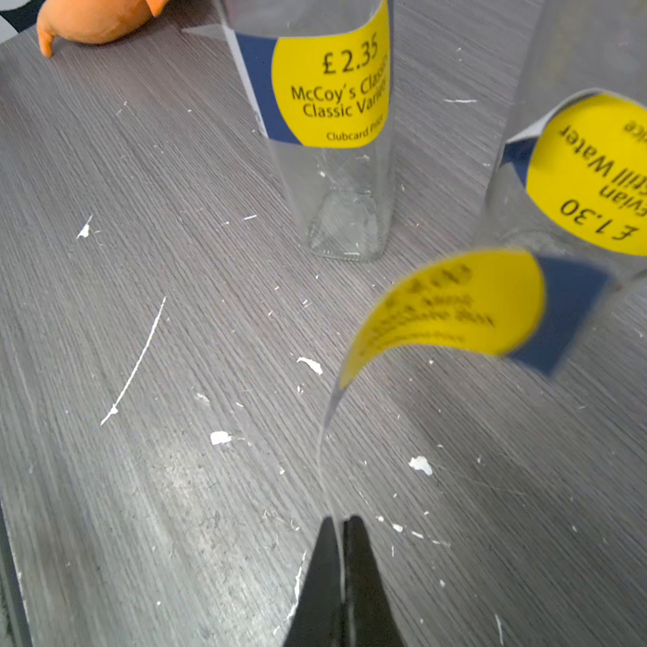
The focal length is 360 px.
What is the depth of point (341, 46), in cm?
11.6
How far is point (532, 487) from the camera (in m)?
0.162
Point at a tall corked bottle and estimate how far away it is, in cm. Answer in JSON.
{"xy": [309, 48], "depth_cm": 11.6}
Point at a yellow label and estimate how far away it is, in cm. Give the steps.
Location: (331, 73)
Edge pixels: (272, 76), (390, 73)
Size in pixels = √((390 - 272)² + (76 - 73)²) = 118 px
True size ≈ 4.2 cm
Depth = focal length · true size / size in pixels = 360 · 4.2 / 118 = 12.8 cm
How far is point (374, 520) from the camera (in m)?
0.166
